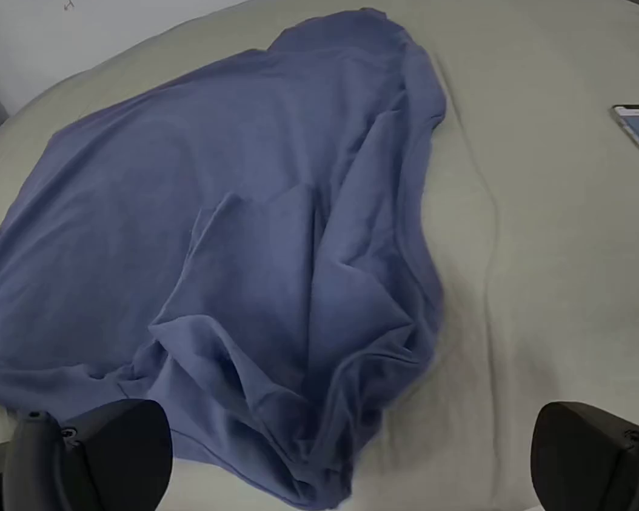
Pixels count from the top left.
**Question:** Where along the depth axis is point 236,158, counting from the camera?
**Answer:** Roughly 11.9 in.

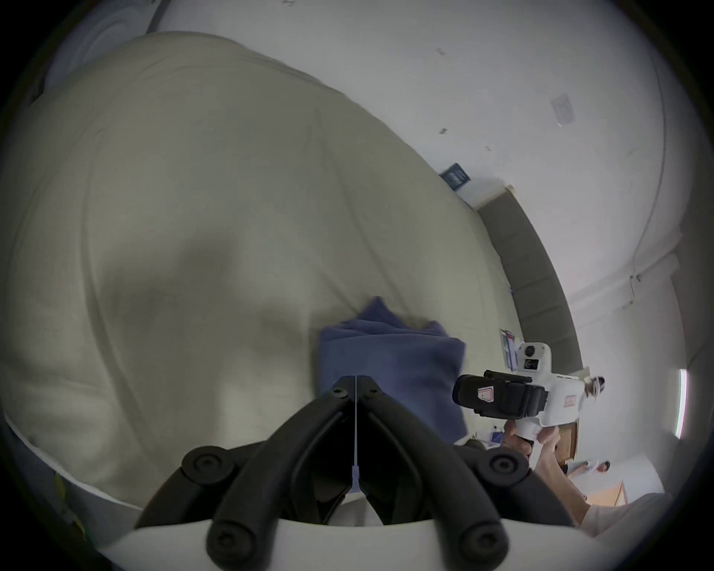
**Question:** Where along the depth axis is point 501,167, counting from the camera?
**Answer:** Roughly 38.8 in.

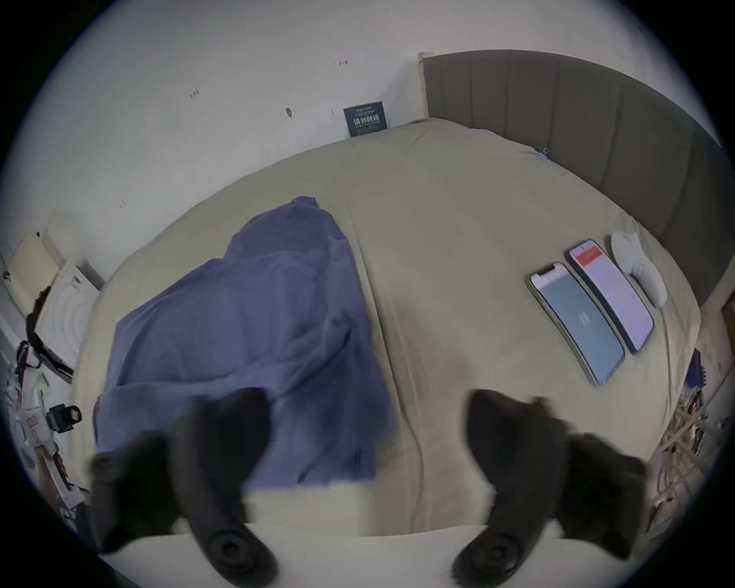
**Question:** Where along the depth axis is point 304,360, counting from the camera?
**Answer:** Roughly 6.9 in.

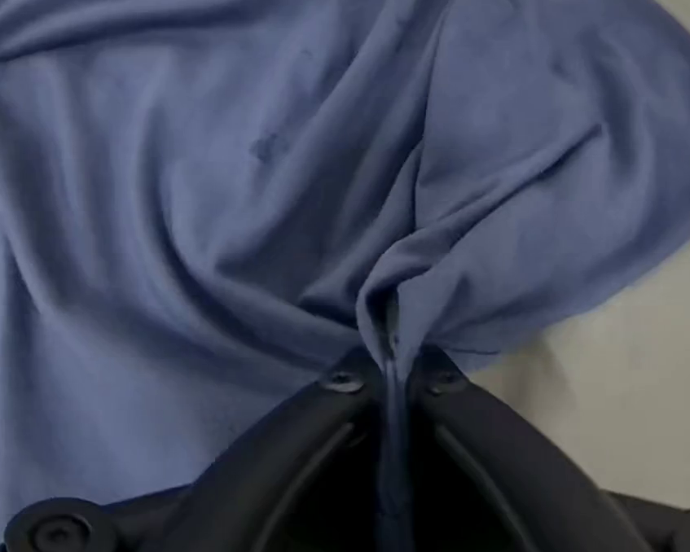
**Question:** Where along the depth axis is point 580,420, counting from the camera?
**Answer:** Roughly 6.5 in.

